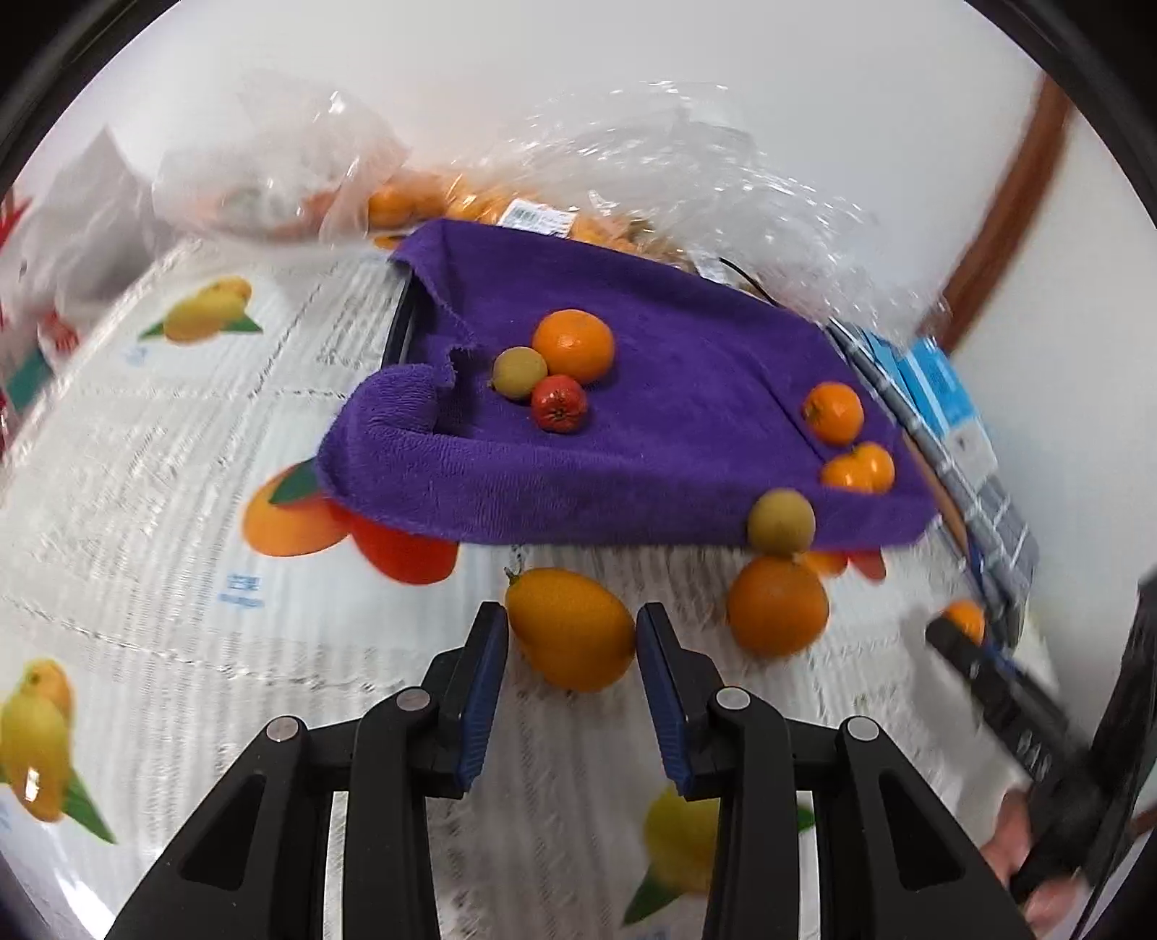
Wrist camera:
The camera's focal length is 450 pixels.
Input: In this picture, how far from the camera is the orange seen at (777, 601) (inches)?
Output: About 5.7 in from the camera.
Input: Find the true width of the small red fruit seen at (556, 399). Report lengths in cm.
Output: 2.3 cm, roughly.
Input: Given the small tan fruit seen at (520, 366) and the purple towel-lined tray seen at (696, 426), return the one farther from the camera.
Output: The purple towel-lined tray is farther.
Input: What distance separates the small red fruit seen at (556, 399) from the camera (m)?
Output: I'd estimate 0.180 m.
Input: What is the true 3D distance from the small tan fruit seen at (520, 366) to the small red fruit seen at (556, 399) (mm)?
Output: 23 mm
